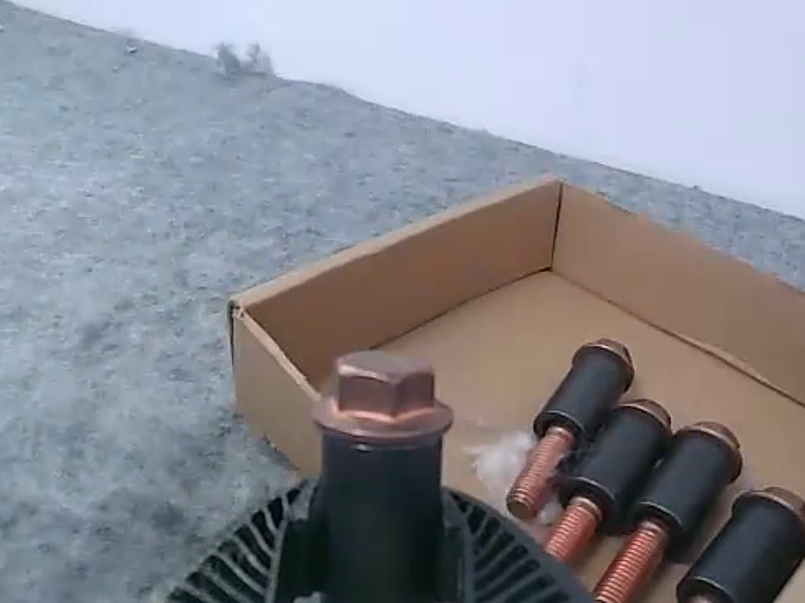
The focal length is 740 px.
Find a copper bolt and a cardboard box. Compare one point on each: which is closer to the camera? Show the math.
Copper bolt: pixel (638, 559), depth ≈ 20.4 cm
Cardboard box: pixel (492, 287), depth ≈ 31.9 cm
Compare the depths: 20.4 < 31.9
Closer to the camera: copper bolt
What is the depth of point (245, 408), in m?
0.240
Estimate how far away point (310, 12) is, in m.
0.507
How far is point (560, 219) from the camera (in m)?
0.325
